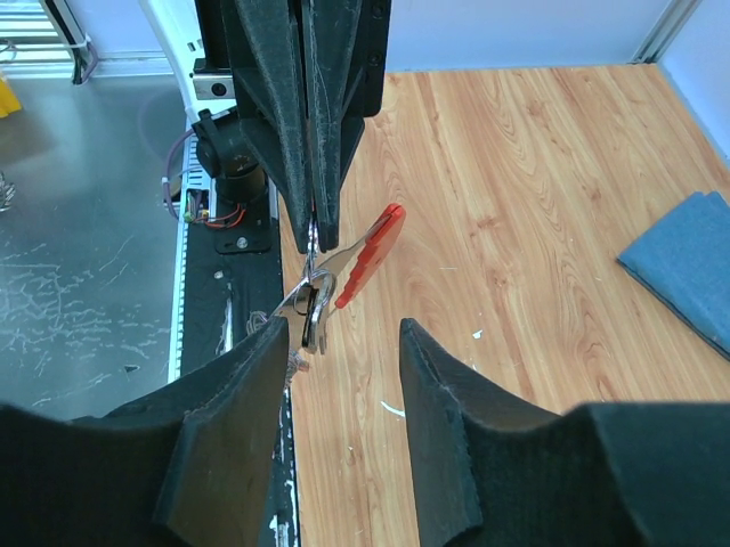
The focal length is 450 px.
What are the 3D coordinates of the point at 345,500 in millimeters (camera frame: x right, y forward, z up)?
(-16, 439, -229)

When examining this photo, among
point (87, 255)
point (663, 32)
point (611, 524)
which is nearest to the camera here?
point (611, 524)

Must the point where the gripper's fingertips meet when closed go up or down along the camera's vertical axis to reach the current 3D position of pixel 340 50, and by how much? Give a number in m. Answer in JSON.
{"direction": "up", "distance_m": 0.085}

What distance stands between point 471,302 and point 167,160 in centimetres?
45.7

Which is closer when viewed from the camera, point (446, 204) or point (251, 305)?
point (251, 305)

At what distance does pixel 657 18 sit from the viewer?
80.4 centimetres

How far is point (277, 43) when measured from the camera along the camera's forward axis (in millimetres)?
129

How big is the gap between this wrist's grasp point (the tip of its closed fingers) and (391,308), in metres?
0.398

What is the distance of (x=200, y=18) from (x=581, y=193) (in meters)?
0.623

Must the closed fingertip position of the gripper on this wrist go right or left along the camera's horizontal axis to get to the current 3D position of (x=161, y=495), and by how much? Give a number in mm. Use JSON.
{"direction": "left", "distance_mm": 20}

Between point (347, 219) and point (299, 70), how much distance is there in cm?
47.2

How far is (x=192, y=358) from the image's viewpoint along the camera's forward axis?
1.625 feet

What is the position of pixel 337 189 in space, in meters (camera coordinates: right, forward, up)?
(-0.007, 0.134, 0.024)

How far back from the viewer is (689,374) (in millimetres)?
527

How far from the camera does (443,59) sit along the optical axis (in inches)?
32.35

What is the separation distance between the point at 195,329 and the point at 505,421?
19.49 inches

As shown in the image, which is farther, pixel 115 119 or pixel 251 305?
pixel 115 119

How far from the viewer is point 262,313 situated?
52.4 cm

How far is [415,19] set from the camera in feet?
2.451

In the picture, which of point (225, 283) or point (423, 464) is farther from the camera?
point (225, 283)

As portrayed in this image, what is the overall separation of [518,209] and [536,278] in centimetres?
11.2

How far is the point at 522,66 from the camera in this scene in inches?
33.75

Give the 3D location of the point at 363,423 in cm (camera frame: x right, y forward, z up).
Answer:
(0.2, 47.6, -16.4)

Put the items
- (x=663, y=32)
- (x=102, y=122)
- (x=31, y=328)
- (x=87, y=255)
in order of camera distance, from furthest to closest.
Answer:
1. (x=663, y=32)
2. (x=102, y=122)
3. (x=87, y=255)
4. (x=31, y=328)

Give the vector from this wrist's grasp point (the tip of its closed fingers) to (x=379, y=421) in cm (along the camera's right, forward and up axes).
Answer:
(2.6, 32.9, -14.3)

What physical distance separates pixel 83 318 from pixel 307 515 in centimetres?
33.5

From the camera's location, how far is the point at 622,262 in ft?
1.940
